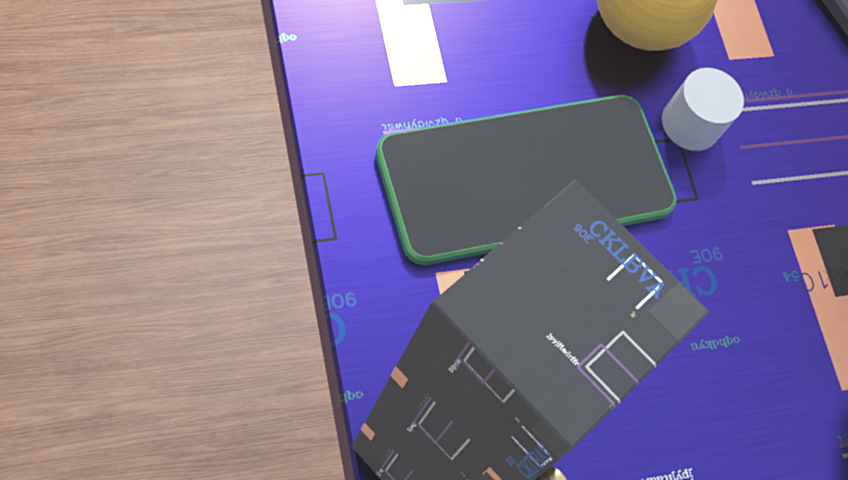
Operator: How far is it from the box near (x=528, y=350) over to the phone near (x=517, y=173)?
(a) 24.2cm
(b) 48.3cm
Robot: a
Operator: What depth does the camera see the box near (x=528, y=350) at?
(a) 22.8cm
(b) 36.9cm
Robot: b
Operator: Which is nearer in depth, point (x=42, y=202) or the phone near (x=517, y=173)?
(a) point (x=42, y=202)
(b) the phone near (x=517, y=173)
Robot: b
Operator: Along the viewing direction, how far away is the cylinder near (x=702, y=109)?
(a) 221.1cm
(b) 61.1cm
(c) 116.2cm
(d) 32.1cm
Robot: b
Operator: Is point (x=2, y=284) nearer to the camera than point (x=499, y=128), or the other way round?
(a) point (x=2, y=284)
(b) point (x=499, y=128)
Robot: b
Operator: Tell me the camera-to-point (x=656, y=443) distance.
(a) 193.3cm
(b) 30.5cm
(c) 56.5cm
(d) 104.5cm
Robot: c
